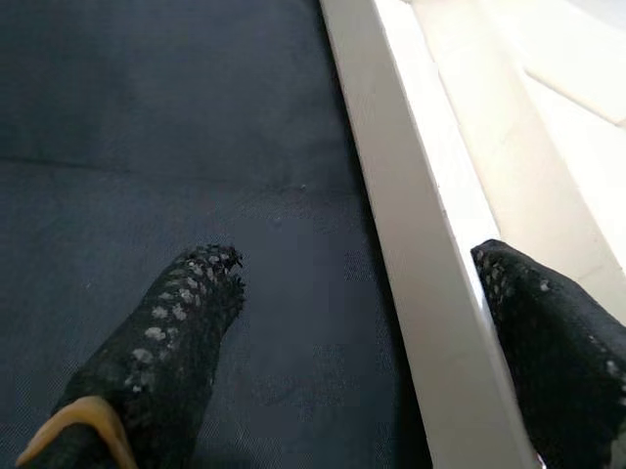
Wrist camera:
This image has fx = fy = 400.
Between the spot at pixel (114, 80) and the spot at pixel (398, 383), the greater distance from the camera belongs to the spot at pixel (114, 80).
The spot at pixel (147, 311) sits 65 millimetres from the camera.
The camera is separated from the spot at pixel (42, 450) by 50 millimetres.
The camera sees the spot at pixel (336, 313) at a depth of 117 millimetres.
Measured from the camera, the spot at pixel (169, 190) is 122 millimetres away.
Straight-line distance, the spot at pixel (398, 383) to the spot at pixel (336, 313): 25 millimetres.
